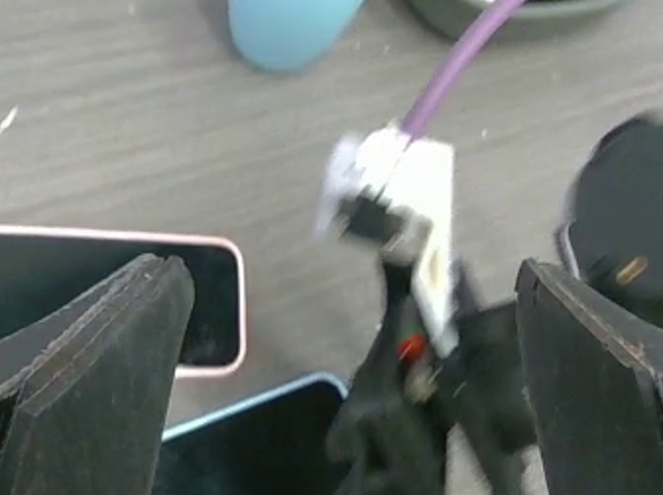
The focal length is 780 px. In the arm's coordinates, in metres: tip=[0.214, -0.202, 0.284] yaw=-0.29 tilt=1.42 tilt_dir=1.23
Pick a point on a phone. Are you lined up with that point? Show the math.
Phone: at (248, 476)
Spot straight below the gripper: (155, 493)
Error right in the image ≈ 0.042 m
Error up in the image ≈ 0.008 m
Image right, in the arm's axes = (cos(yaw), sin(yaw)) = (cos(-0.29), sin(-0.29)) = (0.958, -0.286)
Image up, in the arm's axes = (-sin(yaw), cos(yaw)) = (0.286, 0.958)
Move = error right × image right + error up × image up = 0.042 × (0.958, -0.286) + 0.008 × (0.286, 0.958) = (0.043, -0.004) m
New position = tip + move = (0.214, -0.202) + (0.043, -0.004) = (0.257, -0.206) m
Length of the move = √(0.043² + (-0.004)²) = 0.043 m
Lined up (within 0.02 m)? 0.043 ≥ 0.02, so no
